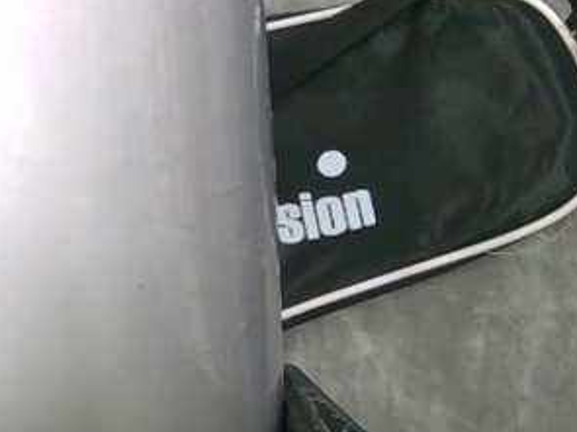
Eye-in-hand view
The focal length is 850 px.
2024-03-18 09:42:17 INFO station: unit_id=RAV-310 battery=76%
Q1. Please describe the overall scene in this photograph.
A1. A large, smooth, silvery-grey surface fills the left side of the view, close to the camera. Behind it, a black bag with white piping and partly hidden white lettering lies on a mottled grey surface. A small dark object is visible at the bottom edge.

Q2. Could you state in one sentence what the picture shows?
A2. The picture shows a black bag with white trim on a grey surface, partly hidden by a large silvery-grey object in the foreground.

Q3. What is the distance between the camera and the point at pixel (59,100) (inches)? A rough figure will do.
A3. 3 inches.

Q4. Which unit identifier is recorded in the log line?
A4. The recorded unit identifier is RAV-310.

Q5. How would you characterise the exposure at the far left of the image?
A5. Very bright and overexposed.

